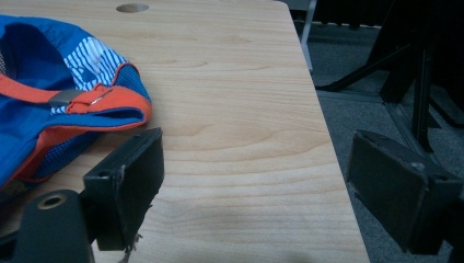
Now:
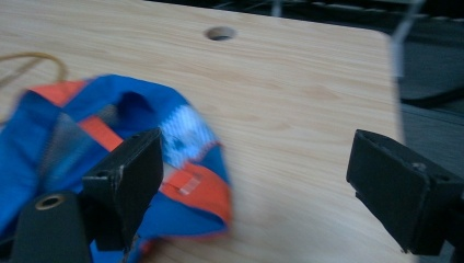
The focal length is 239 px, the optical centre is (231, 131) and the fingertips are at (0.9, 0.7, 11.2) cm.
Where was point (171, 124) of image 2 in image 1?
[74, 55]
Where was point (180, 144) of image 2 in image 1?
[87, 75]
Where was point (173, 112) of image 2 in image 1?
[76, 45]
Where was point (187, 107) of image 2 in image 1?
[91, 38]
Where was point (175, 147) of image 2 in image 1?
[81, 79]
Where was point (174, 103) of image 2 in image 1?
[77, 39]
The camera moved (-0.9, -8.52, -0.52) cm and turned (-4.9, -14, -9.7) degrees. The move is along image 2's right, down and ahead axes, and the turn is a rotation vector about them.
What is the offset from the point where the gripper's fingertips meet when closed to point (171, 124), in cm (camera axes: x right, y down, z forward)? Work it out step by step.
Same point in image 1: (74, 55)
Lens distortion: small
With the camera's turn undone = (74, 55) rotated by (4.9, 14, 9.7) degrees = (158, 23)
Parallax in y = 23 - 124 = -101 px
Pixels from centre = 23 - 131 = -108 px
Depth = (focal length * move down - pixels from centre * move ahead) / parallax = (239 * (-8.52) - (-108) * (-0.52)) / (-101) = (-2036.28 - 56.16) / (-101) = -2092.44 / (-101) = 20.7 cm
Right of the camera = (x - centre x) * depth / focal length = (171 - 231) * 20.7 / 239 = -5.2 cm
Down from the camera = (y - centre y) * depth / focal length = (124 - 131) * 20.7 / 239 = -0.6 cm
Offset = (right, down, depth) - fingertips = (-5.2, -0.6, 20.7) - (0.9, 0.7, 11.2) = (-6.1, -1.3, 9.5) cm
If I closed now, would that point be between the fingertips? no
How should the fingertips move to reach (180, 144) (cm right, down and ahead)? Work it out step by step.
Same point in image 1: (87, 75)
Lens distortion: small
With the camera's turn undone = (87, 75) rotated by (4.9, 14, 9.7) degrees = (167, 43)
Parallax in y = 43 - 144 = -101 px
Pixels from centre = 43 - 131 = -88 px
Depth = (focal length * move down - pixels from centre * move ahead) / parallax = (239 * (-8.52) - (-88) * (-0.52)) / (-101) = (-2036.28 - 45.76) / (-101) = -2082.04 / (-101) = 20.6 cm
Right of the camera = (x - centre x) * depth / focal length = (180 - 231) * 20.6 / 239 = -4.4 cm
Down from the camera = (y - centre y) * depth / focal length = (144 - 131) * 20.6 / 239 = 1.1 cm
Offset = (right, down, depth) - fingertips = (-4.4, 1.1, 20.6) - (0.9, 0.7, 11.2) = (-5.3, 0.4, 9.4) cm
If I closed now, would that point be between the fingertips? no
